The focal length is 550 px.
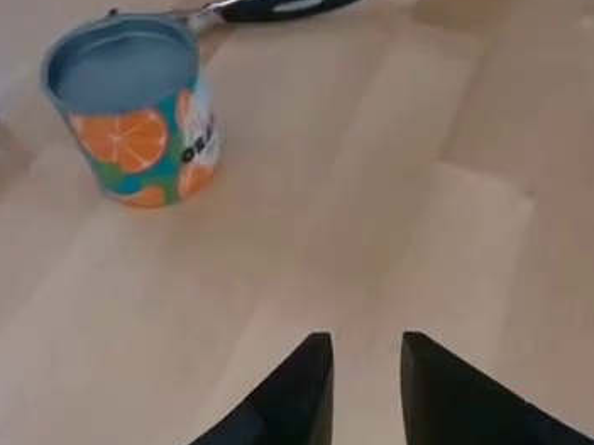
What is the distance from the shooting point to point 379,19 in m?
0.331

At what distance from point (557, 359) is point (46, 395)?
0.636 ft

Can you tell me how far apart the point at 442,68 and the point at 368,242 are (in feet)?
0.404

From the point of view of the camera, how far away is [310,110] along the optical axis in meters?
0.288

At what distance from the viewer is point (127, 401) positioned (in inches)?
7.93

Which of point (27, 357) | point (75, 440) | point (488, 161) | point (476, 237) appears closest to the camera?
point (75, 440)

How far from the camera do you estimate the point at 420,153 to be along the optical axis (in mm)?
267

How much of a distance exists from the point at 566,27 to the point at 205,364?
0.276 metres

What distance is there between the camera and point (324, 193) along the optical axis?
0.255 meters

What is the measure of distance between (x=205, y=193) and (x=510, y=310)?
5.66 inches

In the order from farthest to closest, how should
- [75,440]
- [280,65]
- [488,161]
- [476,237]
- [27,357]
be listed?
[280,65] > [488,161] > [476,237] > [27,357] > [75,440]

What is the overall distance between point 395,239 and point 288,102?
0.334 ft

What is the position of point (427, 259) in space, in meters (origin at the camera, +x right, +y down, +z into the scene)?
(0.055, 0.016, 0.230)

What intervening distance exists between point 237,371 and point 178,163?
94 mm

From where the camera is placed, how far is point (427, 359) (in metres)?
0.089

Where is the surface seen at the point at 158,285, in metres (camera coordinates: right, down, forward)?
(-0.058, 0.027, 0.231)

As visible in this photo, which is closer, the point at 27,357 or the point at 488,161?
the point at 27,357

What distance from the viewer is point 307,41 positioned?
12.72 inches

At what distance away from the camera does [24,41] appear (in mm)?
340

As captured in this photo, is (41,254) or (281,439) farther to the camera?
(41,254)

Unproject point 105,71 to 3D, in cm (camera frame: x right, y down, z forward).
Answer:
(-8.1, -6.4, 24.0)

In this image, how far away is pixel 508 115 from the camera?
27.8cm
